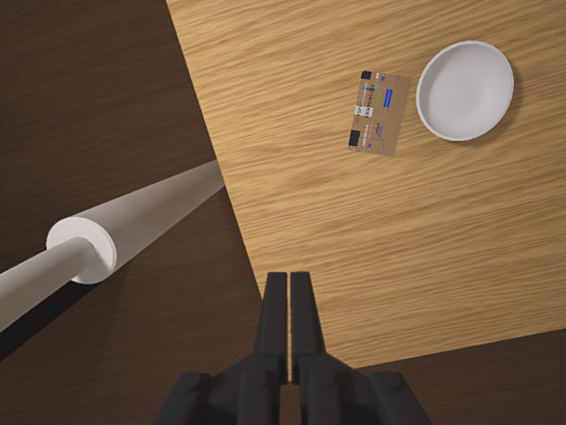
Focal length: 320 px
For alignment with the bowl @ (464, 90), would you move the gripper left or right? right
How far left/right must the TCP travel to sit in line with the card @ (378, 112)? right 10.3 centimeters
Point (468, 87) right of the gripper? yes
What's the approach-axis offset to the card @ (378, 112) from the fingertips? 27.6 centimeters
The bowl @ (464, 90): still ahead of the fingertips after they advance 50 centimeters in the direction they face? no
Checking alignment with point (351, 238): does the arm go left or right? right
